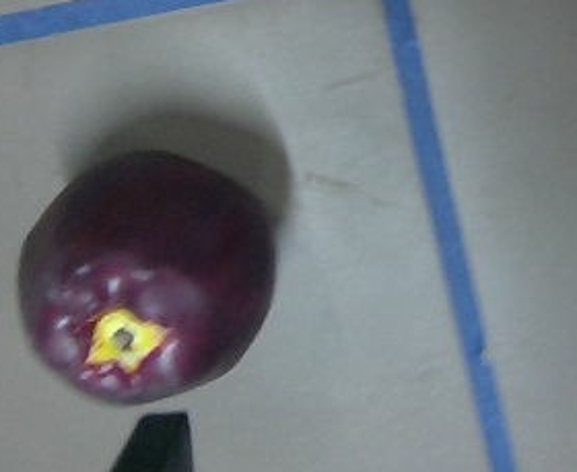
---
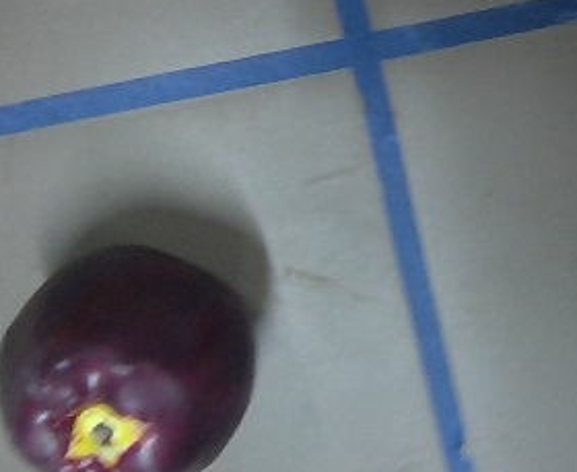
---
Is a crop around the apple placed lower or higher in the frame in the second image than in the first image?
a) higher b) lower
b)
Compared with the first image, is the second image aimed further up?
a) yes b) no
a)
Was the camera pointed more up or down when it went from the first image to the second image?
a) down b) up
b)
